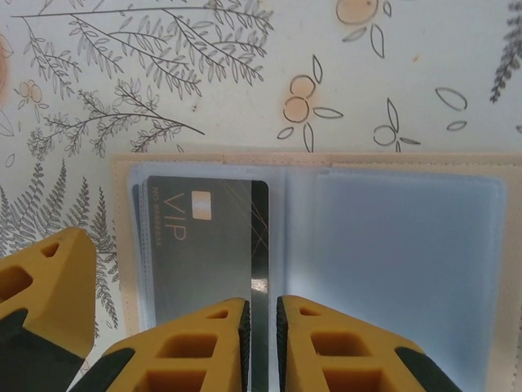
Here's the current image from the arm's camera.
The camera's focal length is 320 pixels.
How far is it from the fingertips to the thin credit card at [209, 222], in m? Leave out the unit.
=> 0.046
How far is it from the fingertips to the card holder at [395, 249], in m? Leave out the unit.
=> 0.048
